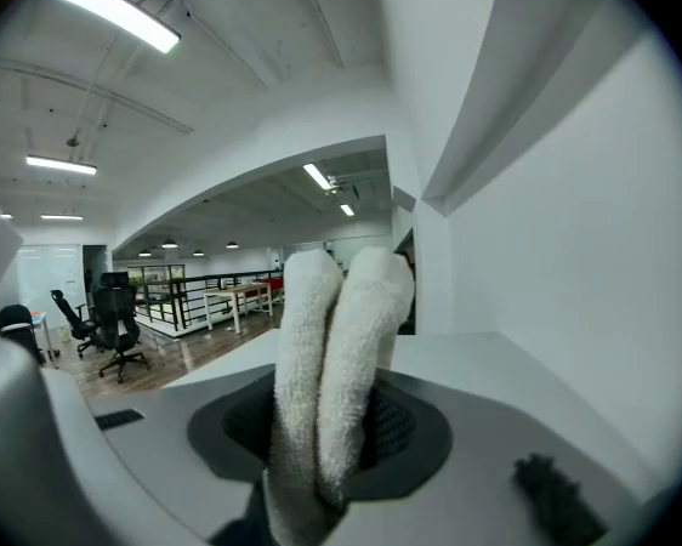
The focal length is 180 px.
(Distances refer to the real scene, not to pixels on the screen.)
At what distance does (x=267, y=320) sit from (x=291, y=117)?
3349mm

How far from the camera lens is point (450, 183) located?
0.943m

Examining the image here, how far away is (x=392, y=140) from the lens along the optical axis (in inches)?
50.55

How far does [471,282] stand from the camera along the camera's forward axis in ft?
2.788

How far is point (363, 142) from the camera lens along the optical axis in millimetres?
1446

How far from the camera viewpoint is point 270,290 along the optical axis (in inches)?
147.22

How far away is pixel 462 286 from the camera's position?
962 mm

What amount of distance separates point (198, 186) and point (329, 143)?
187.8 centimetres

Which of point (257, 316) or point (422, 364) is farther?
point (257, 316)

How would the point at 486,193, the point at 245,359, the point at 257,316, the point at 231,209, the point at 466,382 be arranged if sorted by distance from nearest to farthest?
1. the point at 466,382
2. the point at 245,359
3. the point at 486,193
4. the point at 257,316
5. the point at 231,209

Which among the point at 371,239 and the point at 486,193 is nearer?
the point at 486,193

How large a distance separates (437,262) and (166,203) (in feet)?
12.558

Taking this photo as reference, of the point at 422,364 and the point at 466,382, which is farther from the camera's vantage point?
the point at 422,364

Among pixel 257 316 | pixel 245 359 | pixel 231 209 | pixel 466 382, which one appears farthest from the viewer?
pixel 231 209

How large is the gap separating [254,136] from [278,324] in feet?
9.748

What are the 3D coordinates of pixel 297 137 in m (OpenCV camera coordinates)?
(-0.401, -1.339, 1.528)

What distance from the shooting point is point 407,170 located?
1249 mm

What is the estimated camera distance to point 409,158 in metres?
1.237

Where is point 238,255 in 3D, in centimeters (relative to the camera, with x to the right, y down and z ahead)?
(-317.6, -56.2, 513.4)

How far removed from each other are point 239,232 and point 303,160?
448.7 centimetres

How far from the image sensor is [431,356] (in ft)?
1.654

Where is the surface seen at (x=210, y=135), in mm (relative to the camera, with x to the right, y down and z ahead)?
(-1806, -1989, 1855)

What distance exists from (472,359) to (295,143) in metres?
2.040
